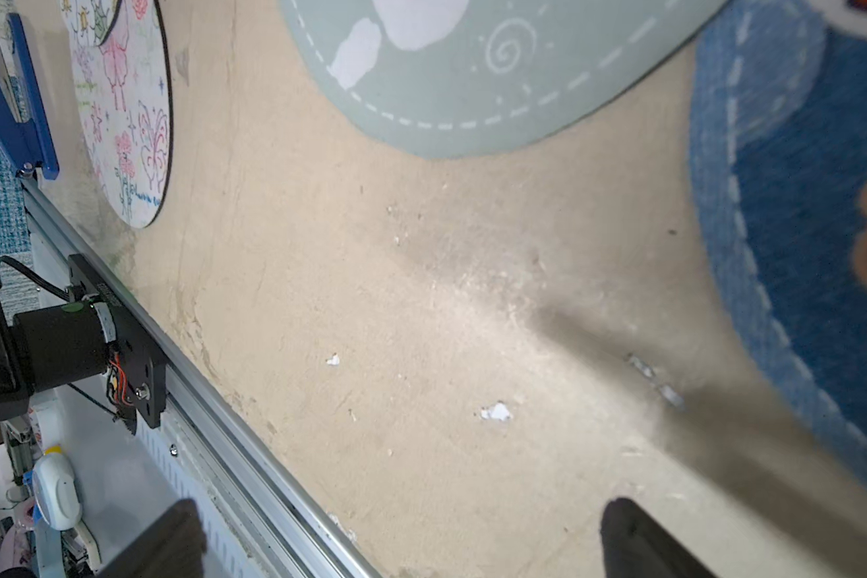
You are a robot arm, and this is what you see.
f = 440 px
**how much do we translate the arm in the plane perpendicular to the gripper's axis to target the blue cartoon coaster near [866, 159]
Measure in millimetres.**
right 81 millimetres and up 70 millimetres

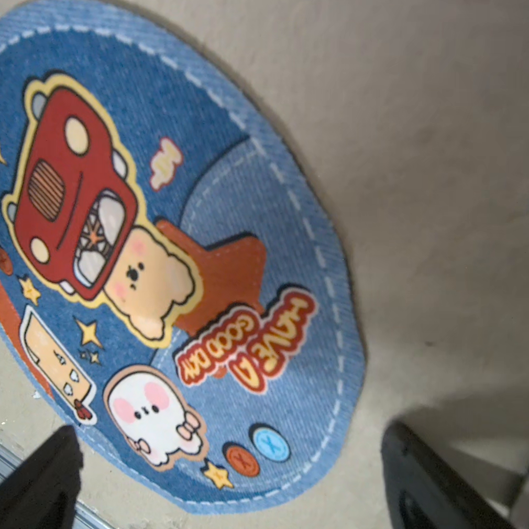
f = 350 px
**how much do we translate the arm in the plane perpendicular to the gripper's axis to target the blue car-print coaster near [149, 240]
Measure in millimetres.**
left 26 millimetres and up 42 millimetres

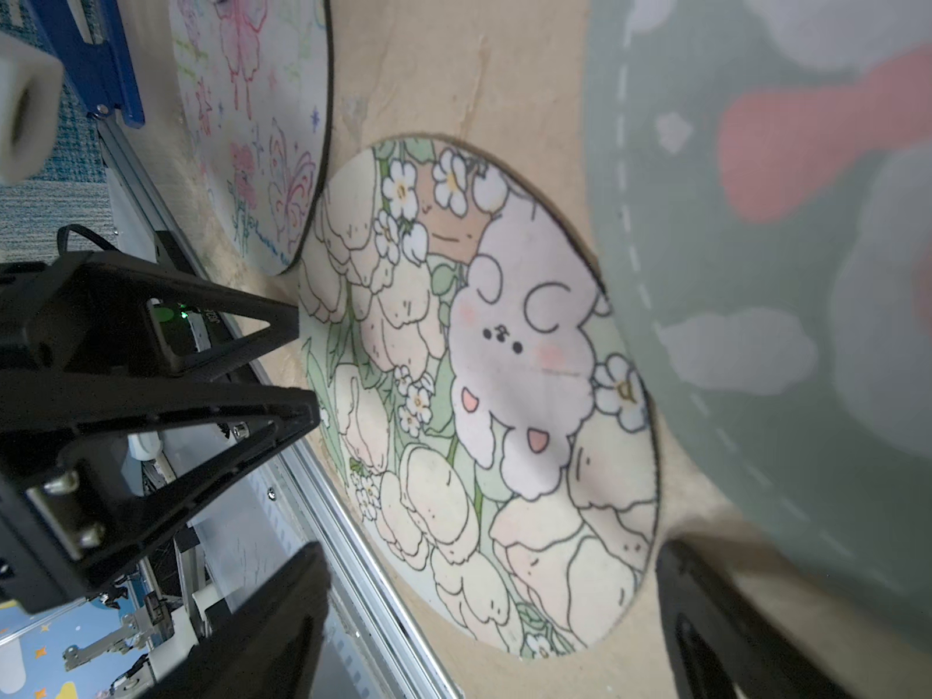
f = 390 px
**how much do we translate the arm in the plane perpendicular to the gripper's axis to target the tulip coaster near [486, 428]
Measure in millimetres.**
left 3 millimetres and up 6 millimetres

